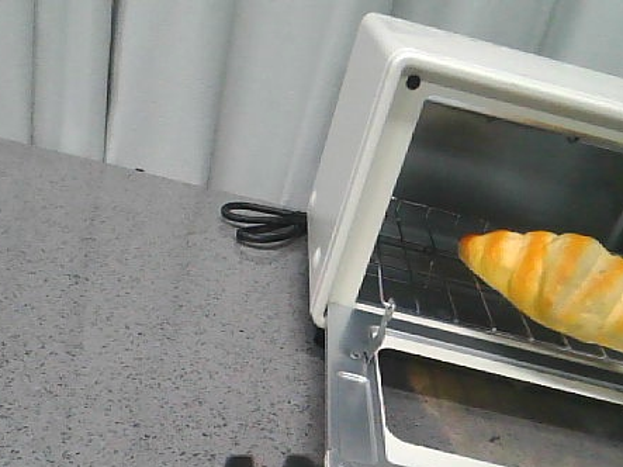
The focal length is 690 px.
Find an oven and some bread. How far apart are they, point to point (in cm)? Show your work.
Oven: at (567, 450), depth ≈ 44.4 cm
Bread: at (563, 280), depth ≈ 40.8 cm
Difference in the image plane ≈ 10.8 cm
Depth difference = 44.4 - 40.8 = 3.6 cm
Distance = sqrt(difference in the image plane^2 + depth difference^2) = sqrt(10.8^2 + 3.6^2) = 11.4 cm
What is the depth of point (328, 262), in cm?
44.5
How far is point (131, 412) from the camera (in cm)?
37.9
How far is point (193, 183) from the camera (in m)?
0.704
